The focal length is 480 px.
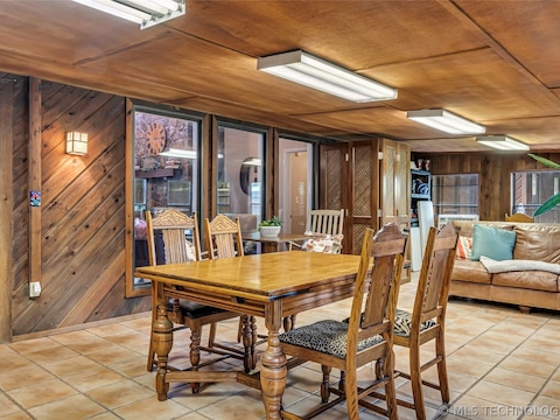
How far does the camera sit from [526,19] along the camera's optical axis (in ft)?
8.31

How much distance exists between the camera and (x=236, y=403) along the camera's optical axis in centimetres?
276

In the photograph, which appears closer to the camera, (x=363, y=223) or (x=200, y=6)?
(x=200, y=6)

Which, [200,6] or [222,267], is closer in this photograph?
[200,6]

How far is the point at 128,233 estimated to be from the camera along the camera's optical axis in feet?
15.1

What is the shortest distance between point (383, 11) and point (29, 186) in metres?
3.07

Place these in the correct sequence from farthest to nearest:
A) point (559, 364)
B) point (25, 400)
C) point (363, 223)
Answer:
point (363, 223)
point (559, 364)
point (25, 400)

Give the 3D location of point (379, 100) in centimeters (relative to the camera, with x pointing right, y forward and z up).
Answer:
(89, 437, 98)

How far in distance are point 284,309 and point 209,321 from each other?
32.4 inches

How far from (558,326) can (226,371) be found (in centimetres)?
353

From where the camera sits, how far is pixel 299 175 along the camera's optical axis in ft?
26.9

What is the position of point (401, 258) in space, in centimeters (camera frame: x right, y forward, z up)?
(59, 237, -24)

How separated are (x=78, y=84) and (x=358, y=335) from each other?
3.32 m

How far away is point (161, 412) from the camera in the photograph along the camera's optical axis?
2593 millimetres

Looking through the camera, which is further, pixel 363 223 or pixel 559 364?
pixel 363 223

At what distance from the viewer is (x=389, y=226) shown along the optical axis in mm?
2242

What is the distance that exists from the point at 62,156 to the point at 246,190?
264cm

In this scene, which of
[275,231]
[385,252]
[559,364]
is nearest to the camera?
[385,252]

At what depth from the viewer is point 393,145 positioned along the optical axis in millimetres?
7079

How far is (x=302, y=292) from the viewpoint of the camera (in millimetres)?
2358

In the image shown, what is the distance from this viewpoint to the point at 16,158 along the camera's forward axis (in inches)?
151

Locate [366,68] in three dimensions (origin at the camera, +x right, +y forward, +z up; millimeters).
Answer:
(614, 3443, 1006)

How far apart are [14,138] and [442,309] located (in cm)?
347
